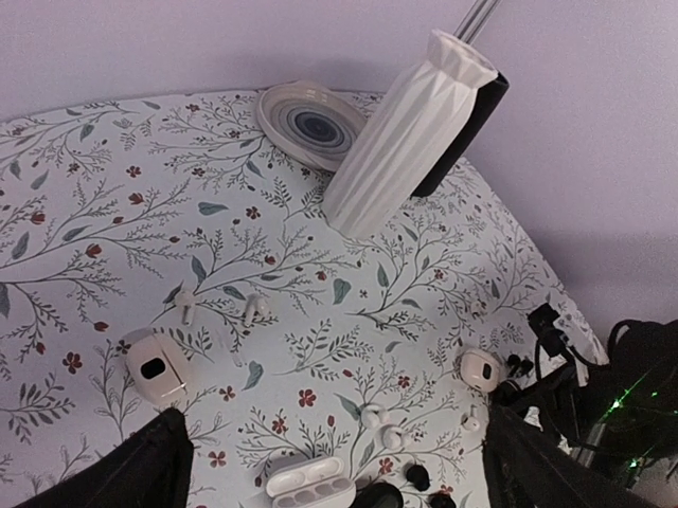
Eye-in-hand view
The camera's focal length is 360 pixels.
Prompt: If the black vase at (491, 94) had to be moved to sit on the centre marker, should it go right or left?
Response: Left.

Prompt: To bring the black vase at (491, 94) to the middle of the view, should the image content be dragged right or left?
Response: Left.

